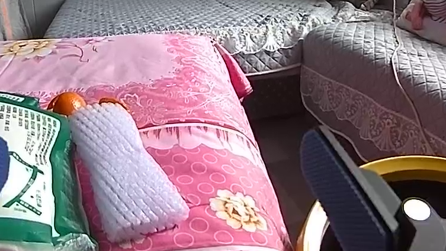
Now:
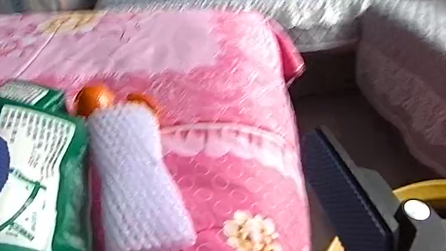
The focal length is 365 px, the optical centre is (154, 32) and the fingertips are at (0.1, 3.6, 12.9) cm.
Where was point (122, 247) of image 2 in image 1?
[122, 223]
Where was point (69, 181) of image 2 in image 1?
[59, 171]
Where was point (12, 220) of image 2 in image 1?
[18, 197]
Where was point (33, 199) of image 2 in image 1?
[34, 180]
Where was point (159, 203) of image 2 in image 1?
[150, 182]
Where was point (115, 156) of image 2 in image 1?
[101, 147]
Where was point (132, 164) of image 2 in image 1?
[119, 152]
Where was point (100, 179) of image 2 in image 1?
[88, 168]
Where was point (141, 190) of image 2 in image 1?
[132, 172]
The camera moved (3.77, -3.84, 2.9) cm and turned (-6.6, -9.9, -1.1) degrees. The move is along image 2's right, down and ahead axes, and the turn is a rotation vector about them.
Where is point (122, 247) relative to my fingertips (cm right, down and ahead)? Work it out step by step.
Same point in image 1: (122, 223)
Lens distortion: too large to triangulate
Depth by eye ≈ 21.3 cm
Right of the camera ≈ -2.1 cm
Down from the camera ≈ 14.4 cm
Offset = (right, down, depth) - fingertips = (-2.1, 14.4, 21.3) - (0.1, 3.6, 12.9) = (-2.2, 10.8, 8.4) cm
Between the fingers? no
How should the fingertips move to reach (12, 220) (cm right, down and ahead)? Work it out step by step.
Same point in image 1: (18, 197)
Lens distortion: too large to triangulate
Depth by eye ≈ 18.9 cm
Right of the camera ≈ -8.7 cm
Down from the camera ≈ 11.5 cm
Offset = (right, down, depth) - fingertips = (-8.7, 11.5, 18.9) - (0.1, 3.6, 12.9) = (-8.8, 7.9, 6.0) cm
Between the fingers? no
